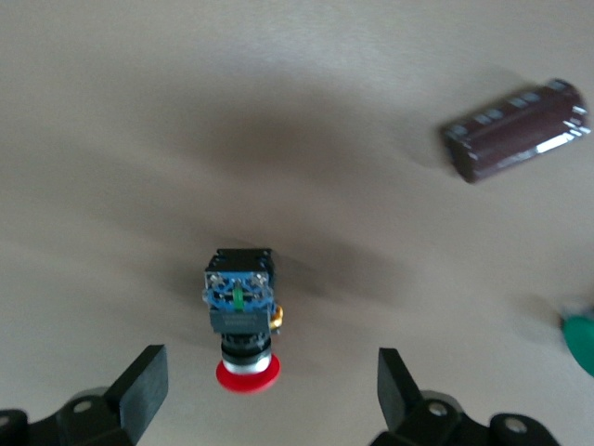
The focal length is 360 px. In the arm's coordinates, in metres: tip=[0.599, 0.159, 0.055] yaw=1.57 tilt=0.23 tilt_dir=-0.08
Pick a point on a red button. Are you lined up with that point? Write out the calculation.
Red button: pixel (241, 321)
Going straight down, the gripper lands at: (282, 289)
Offset right in the picture ≈ -0.021 m
Offset up in the picture ≈ -0.004 m
Picture right, in the arm's axes = (cos(yaw), sin(yaw)) = (cos(1.57), sin(1.57)) = (0.001, 1.000)
Picture up, in the arm's axes = (-sin(yaw), cos(yaw)) = (-1.000, 0.001)
Move = offset right × picture right + offset up × picture up = -0.021 × (0.001, 1.000) + (-0.004) × (-1.000, 0.001) = (0.004, -0.021) m
New position = tip + move = (0.599, 0.159) + (0.004, -0.021) = (0.603, 0.138) m
Distance to move = √(0.004² + (-0.021)²) = 0.021 m
Lined up (within 0.02 m)? 0.021 ≥ 0.02, so no
